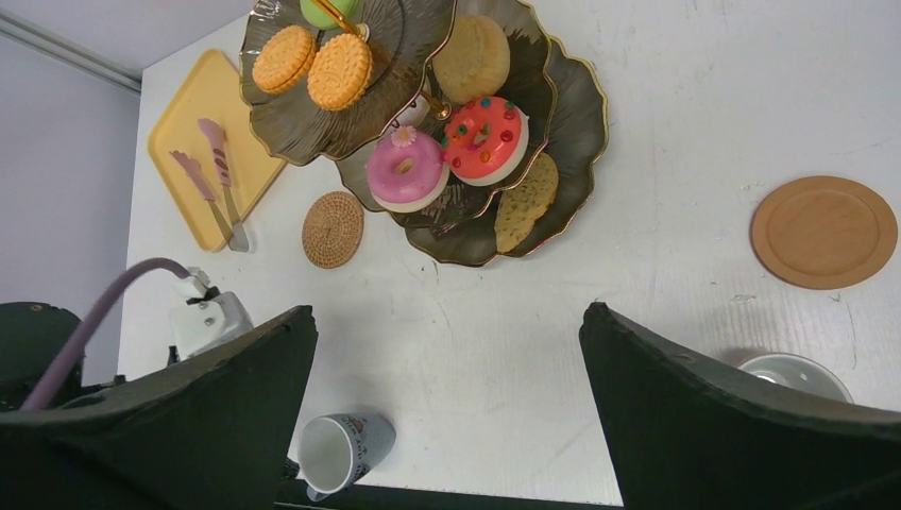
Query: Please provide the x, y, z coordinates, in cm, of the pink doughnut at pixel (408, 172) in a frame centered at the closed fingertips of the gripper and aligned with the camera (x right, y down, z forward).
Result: [-3.2, -8.5, 20.9]
